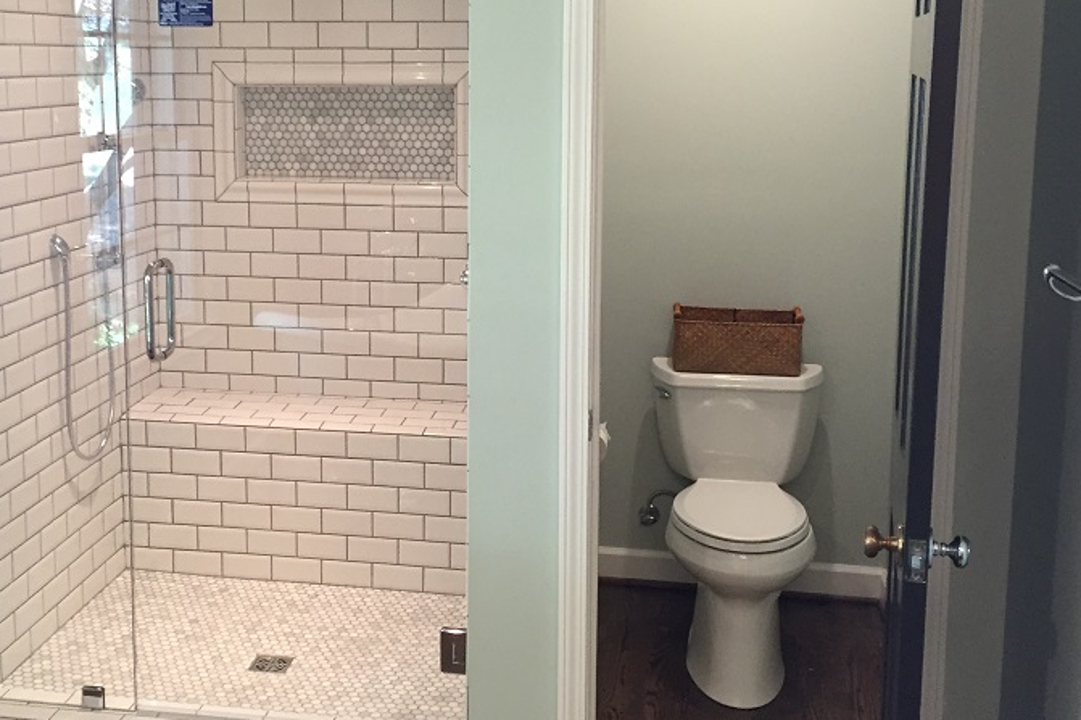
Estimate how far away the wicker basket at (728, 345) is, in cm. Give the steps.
Endpoints: (671, 338), (802, 343)
Actual size ≈ 37.8 cm
Apparent size = sqrt((802 - 671)^2 + (343 - 338)^2) = 131 px
Focal length ≈ 1320 px
Depth = focal length * actual size / apparent size = 1320 * 37.8 / 131 = 380.9 cm
